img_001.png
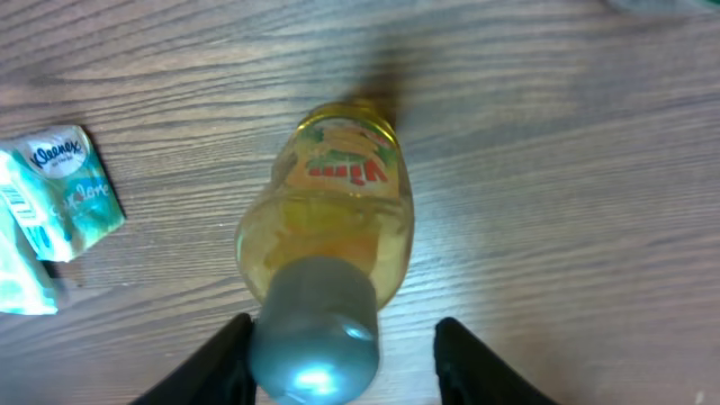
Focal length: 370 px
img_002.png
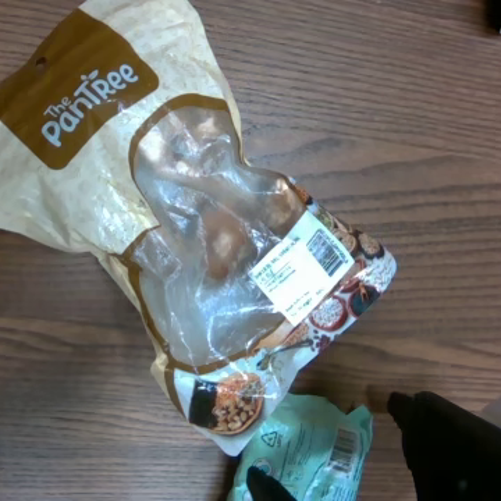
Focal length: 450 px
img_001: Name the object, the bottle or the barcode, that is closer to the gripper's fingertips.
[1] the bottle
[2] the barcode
[1]
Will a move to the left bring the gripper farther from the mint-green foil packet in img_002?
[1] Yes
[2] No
[1]
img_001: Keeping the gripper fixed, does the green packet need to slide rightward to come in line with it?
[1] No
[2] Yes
[2]
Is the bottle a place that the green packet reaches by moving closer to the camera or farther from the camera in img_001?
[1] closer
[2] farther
[1]
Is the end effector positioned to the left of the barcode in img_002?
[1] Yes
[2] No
[1]
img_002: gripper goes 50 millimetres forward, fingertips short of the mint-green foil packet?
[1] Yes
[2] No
[1]
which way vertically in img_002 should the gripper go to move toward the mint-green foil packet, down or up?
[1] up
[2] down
[2]
